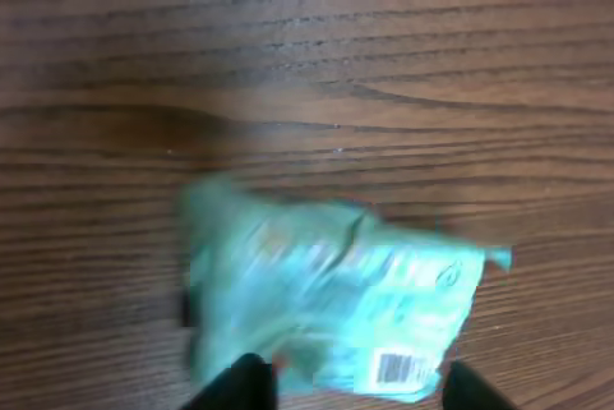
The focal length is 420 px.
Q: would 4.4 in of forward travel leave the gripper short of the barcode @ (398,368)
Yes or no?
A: no
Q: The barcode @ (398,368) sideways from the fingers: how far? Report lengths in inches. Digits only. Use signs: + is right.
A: 0.7
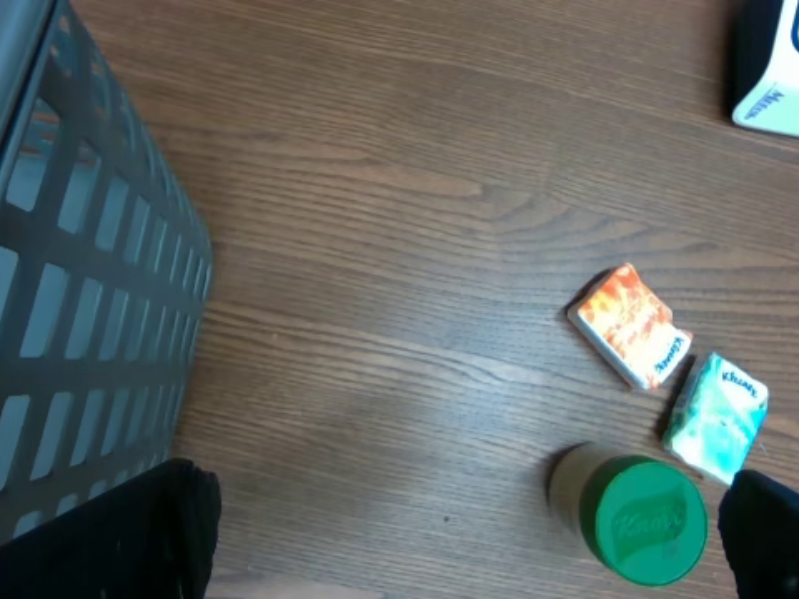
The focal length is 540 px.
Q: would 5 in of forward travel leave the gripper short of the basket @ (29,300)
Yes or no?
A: no
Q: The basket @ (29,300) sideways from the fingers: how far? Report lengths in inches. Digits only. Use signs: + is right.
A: -4.4
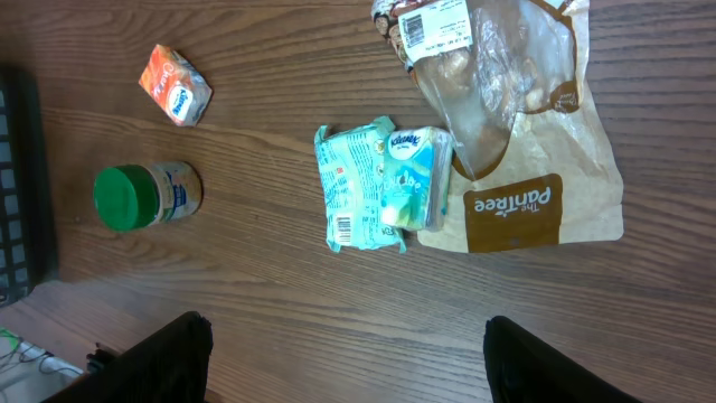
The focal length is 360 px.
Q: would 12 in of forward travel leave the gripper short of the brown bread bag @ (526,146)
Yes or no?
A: no
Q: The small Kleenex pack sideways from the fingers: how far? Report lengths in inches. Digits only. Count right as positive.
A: 1.6
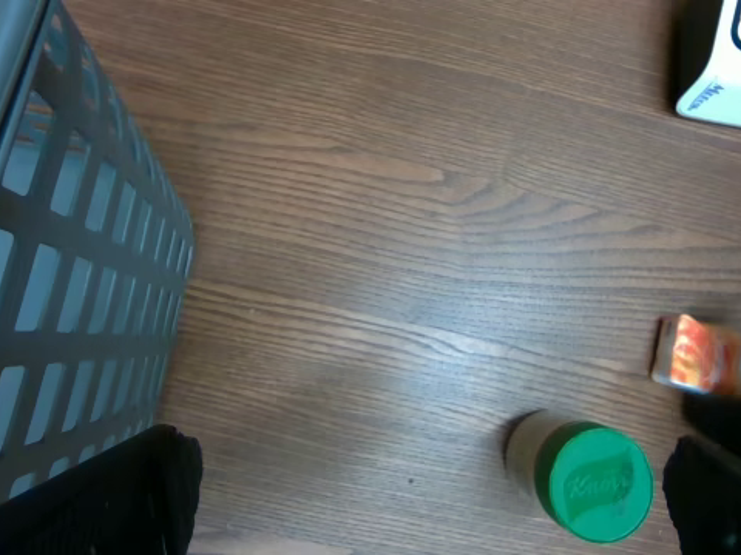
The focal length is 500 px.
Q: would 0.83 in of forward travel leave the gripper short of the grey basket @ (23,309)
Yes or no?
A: yes
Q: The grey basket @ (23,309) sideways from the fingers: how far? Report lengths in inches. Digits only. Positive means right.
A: -4.5
